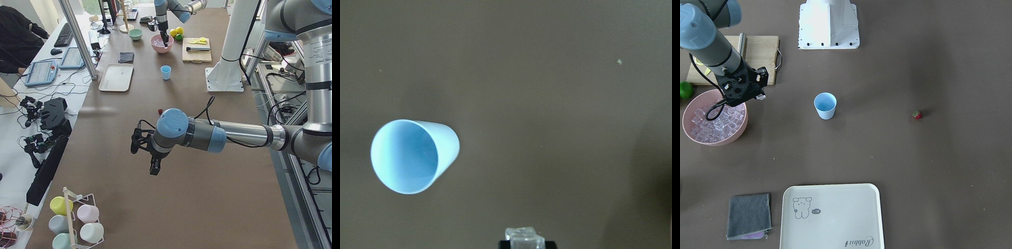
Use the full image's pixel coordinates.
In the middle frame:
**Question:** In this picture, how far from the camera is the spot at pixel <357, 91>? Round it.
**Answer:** 0.34 m.

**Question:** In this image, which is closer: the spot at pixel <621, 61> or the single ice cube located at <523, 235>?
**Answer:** The single ice cube located at <523, 235>.

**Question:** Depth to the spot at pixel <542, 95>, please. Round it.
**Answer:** 0.30 m.

